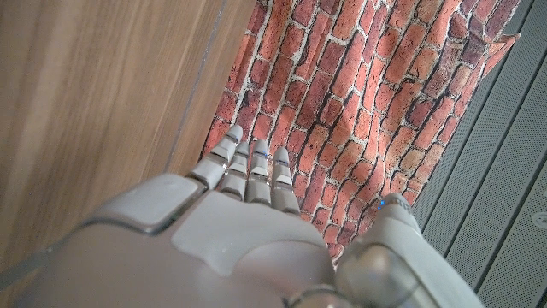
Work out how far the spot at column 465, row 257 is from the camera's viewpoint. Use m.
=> 1.107 meters
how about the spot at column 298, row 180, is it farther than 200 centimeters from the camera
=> nope
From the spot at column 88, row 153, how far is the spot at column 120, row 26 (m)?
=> 0.111 meters
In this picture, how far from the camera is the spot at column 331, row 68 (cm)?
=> 62.4 centimeters
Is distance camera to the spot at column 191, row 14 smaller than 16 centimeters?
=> nope
